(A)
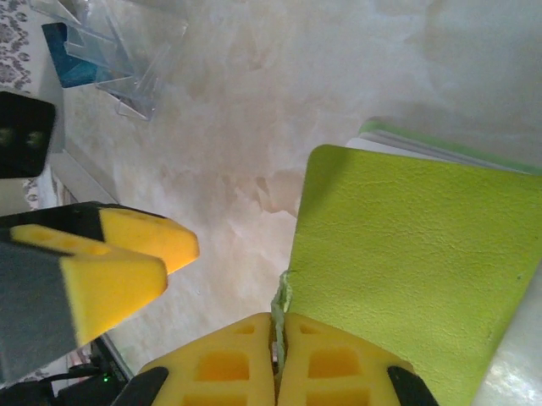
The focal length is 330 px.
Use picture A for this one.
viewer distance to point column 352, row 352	69 mm
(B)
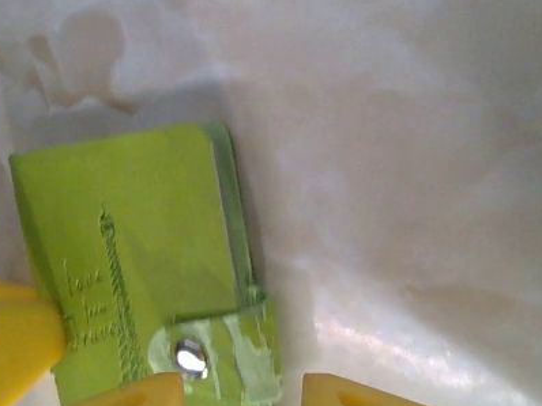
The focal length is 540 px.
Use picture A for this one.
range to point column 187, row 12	248 mm
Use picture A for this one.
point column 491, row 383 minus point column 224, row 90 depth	-102 mm
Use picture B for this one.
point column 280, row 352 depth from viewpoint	129 mm
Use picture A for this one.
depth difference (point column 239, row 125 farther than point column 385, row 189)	80 mm
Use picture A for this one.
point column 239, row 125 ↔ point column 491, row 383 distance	182 mm
